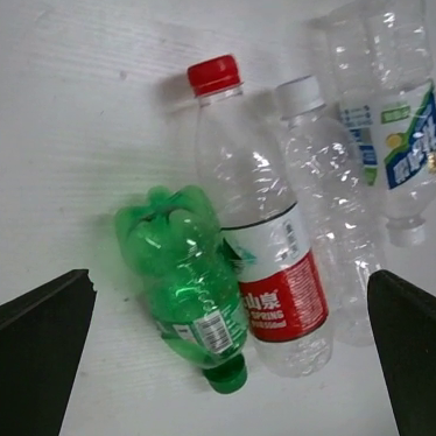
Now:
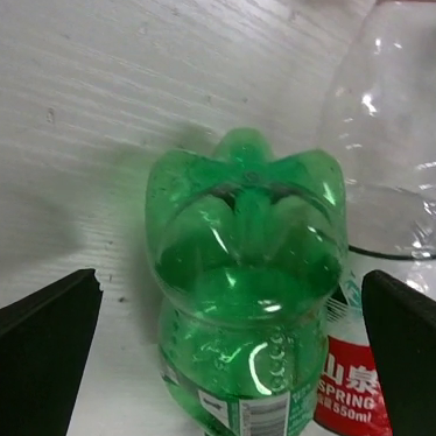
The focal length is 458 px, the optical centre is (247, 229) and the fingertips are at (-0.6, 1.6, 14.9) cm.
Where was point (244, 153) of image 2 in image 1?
[156, 198]
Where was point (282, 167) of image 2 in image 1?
[173, 198]
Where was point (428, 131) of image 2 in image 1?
[245, 157]
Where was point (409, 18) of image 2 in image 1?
[219, 108]
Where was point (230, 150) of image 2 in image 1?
[150, 199]
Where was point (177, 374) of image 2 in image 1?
[162, 324]
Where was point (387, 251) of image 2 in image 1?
[250, 222]
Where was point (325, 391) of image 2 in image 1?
[256, 317]
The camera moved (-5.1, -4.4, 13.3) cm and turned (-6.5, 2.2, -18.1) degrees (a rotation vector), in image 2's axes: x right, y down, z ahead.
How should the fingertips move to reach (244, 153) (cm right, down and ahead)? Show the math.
Same point in image 1: (156, 198)
Lens distortion: small
With the camera's turn undone = (156, 198) rotated by (6.5, -2.2, 18.1) degrees = (159, 115)
Shift in x = 159 - 244 = -85 px
Pixels from centre = 159 - 247 = -88 px
Depth = (focal length * move right - pixels from centre * move ahead) / shift = (458 * (-5.1) - (-88) * 13.3) / (-85) = (-2335.8 - (-1170.4)) / (-85) = -1165.4 / (-85) = 13.7 cm
Right of the camera = (x - centre x) * depth / focal length = (244 - 247) * 13.7 / 458 = -0.1 cm
Down from the camera = (y - centre y) * depth / focal length = (153 - 229) * 13.7 / 458 = -2.3 cm
From the fingertips = (right, down, depth) - fingertips = (-0.1, -2.3, 13.7) - (-0.6, 1.6, 14.9) = (0.5, -3.9, -1.2) cm
Would the fingertips close on that exact spot? no
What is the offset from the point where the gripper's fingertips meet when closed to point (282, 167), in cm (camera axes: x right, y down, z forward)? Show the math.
Same point in image 1: (173, 198)
Lens distortion: small
With the camera's turn undone = (173, 198) rotated by (6.5, -2.2, 18.1) degrees = (176, 121)
Shift in x = 176 - 282 = -106 px
Pixels from centre = 176 - 247 = -71 px
Depth = (focal length * move right - pixels from centre * move ahead) / shift = (458 * (-5.1) - (-71) * 13.3) / (-106) = (-2335.8 - (-944.3)) / (-106) = -1391.5 / (-106) = 13.1 cm
Right of the camera = (x - centre x) * depth / focal length = (282 - 247) * 13.1 / 458 = 1.0 cm
Down from the camera = (y - centre y) * depth / focal length = (167 - 229) * 13.1 / 458 = -1.8 cm
From the fingertips = (right, down, depth) - fingertips = (1.0, -1.8, 13.1) - (-0.6, 1.6, 14.9) = (1.6, -3.4, -1.8) cm
Would the fingertips close on that exact spot? no
